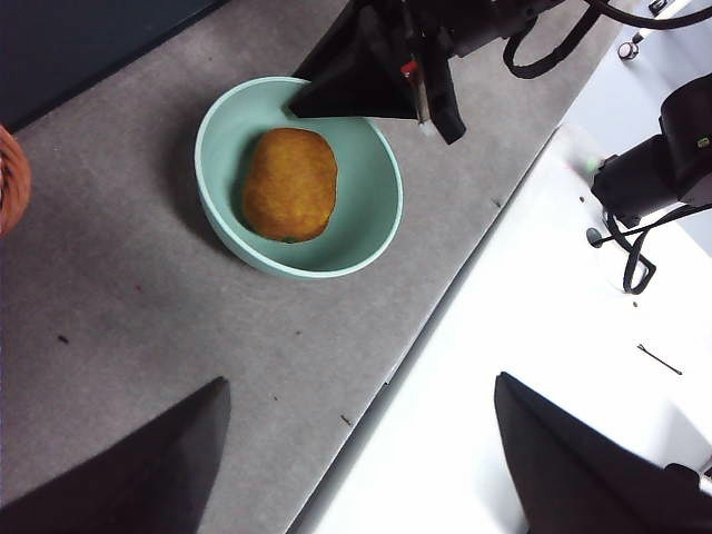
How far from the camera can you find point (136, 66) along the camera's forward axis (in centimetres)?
30.9

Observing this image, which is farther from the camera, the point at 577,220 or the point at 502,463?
the point at 577,220

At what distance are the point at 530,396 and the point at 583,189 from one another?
413 millimetres

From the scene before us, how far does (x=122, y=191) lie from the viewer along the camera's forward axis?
0.933 feet

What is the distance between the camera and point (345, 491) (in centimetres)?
29.2

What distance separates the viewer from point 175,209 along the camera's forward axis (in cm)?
29.5

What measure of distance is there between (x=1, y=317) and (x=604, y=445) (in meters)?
0.265

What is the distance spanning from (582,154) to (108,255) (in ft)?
1.371

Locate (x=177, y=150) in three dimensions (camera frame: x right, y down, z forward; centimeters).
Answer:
(-11.3, -7.1, 30.6)

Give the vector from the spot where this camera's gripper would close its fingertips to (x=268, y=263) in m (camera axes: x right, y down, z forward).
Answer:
(-0.050, -0.032, 0.135)

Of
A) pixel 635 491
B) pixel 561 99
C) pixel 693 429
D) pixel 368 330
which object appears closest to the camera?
pixel 635 491

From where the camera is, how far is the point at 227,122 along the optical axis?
286mm

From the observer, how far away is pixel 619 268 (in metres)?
0.458

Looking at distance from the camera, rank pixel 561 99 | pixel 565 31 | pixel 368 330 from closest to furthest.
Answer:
pixel 368 330, pixel 561 99, pixel 565 31

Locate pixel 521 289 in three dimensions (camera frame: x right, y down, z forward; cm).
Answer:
(12.3, 1.7, 39.8)

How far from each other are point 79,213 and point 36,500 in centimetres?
23.2

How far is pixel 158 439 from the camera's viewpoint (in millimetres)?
90

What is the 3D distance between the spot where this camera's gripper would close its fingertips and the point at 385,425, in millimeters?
204

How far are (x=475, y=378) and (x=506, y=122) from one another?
23.2cm

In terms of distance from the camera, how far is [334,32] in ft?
0.983

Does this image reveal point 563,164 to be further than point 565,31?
No

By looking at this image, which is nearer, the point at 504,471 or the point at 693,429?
the point at 504,471

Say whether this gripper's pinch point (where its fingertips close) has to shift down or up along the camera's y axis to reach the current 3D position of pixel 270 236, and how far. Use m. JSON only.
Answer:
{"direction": "up", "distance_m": 0.048}

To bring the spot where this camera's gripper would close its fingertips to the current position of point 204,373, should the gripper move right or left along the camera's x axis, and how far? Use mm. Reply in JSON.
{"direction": "left", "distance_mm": 88}

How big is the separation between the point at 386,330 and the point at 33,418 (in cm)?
19.8

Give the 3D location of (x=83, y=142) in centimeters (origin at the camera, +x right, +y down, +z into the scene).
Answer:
(-15.6, -6.9, 28.2)

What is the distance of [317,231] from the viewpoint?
296 millimetres
